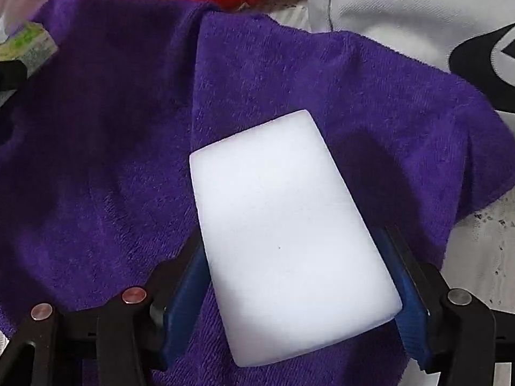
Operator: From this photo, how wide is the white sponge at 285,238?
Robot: 4.8 cm
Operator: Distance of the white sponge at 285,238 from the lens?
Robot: 9.3 cm
